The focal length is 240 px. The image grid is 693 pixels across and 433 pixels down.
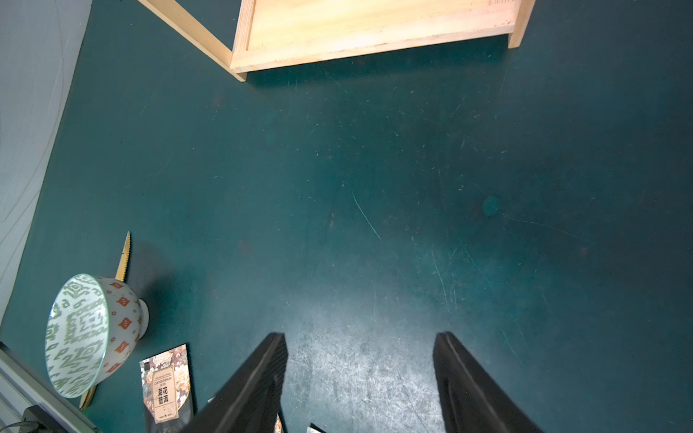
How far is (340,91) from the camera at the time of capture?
0.264m

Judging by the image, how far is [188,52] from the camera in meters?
0.366

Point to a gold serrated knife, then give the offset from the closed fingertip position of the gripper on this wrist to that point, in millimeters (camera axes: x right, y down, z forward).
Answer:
(123, 258), offset (-323, 11, 245)

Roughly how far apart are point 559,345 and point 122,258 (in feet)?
1.637

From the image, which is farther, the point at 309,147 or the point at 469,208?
the point at 309,147

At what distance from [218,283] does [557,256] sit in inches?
12.73

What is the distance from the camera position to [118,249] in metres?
0.349

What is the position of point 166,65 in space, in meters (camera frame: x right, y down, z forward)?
(-0.294, -0.213, 0.380)

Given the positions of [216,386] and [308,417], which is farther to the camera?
[216,386]

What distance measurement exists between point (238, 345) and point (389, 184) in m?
0.223

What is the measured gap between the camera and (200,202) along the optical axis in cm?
30.8

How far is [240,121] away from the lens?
30.7cm

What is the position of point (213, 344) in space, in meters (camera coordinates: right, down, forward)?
(-0.155, 0.137, 0.267)

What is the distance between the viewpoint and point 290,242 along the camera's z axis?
0.834 feet

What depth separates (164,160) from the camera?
0.345m

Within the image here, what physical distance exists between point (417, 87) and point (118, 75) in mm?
523

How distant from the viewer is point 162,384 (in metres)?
0.278

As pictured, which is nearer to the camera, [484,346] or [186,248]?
[484,346]
